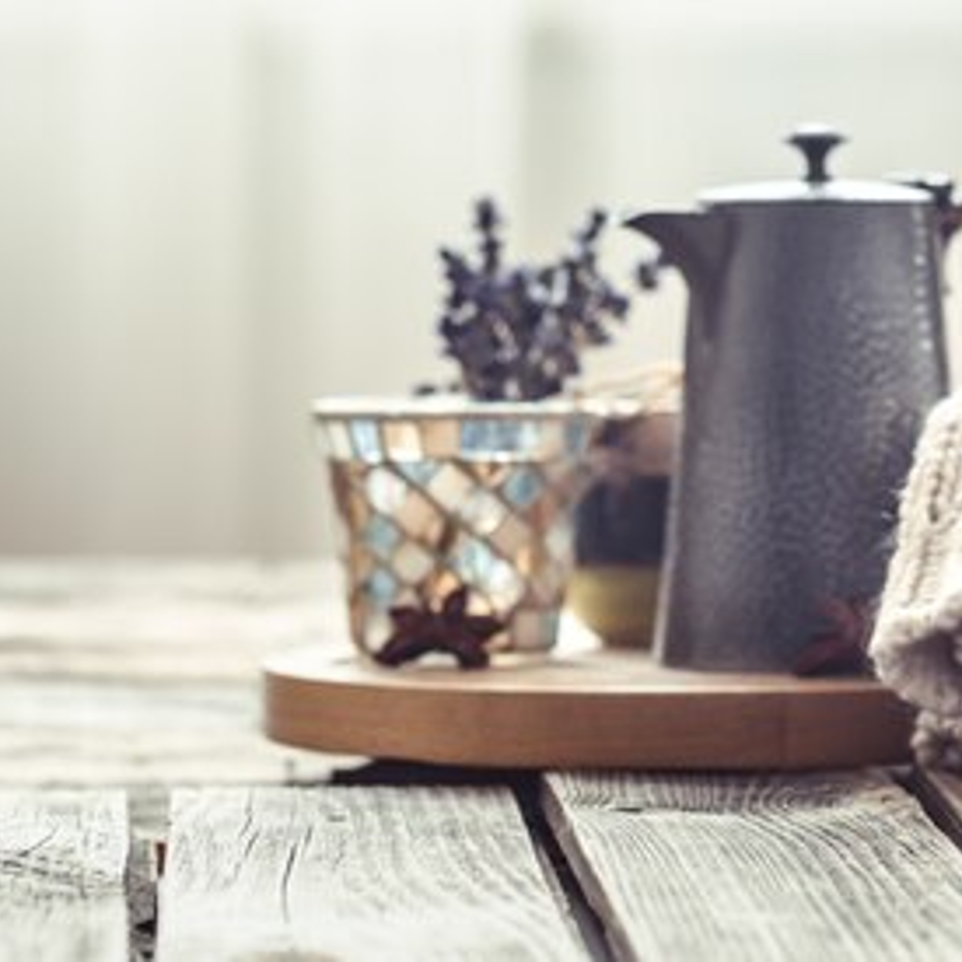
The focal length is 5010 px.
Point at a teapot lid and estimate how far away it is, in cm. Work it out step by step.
Position in the image: (816, 180)
Edges: (701, 194), (928, 194)
Apparent size = 928 − 701 = 227 px
Physical size ≈ 9.0 cm
Depth = focal length × physical size ÷ apparent size = 5010 × 9.0 ÷ 227 = 198.6 cm
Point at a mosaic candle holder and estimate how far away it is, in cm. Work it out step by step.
Position in the image: (456, 508)
Edges: (334, 484), (571, 529)
Apparent size = √((571 − 334)² + (529 − 484)²) = 241 px
Physical size ≈ 9.8 cm
Depth = focal length × physical size ÷ apparent size = 5010 × 9.8 ÷ 241 = 203.7 cm
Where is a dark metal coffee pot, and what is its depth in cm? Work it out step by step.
Position in the image: (809, 393)
Edges: (718, 666), (879, 183)
Apparent size = √((879 − 718)² + (666 − 183)²) = 509 px
Physical size ≈ 20.0 cm
Depth = focal length × physical size ÷ apparent size = 5010 × 20.0 ÷ 509 = 196.9 cm
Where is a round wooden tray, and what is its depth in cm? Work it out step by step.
Position in the image: (578, 715)
Edges: (264, 701), (907, 729)
Apparent size = √((907 − 264)² + (729 − 701)²) = 644 px
Physical size ≈ 24.5 cm
Depth = focal length × physical size ÷ apparent size = 5010 × 24.5 ÷ 644 = 190.6 cm
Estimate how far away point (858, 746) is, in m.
1.912
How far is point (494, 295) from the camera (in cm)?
207.2
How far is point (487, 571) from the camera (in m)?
2.023
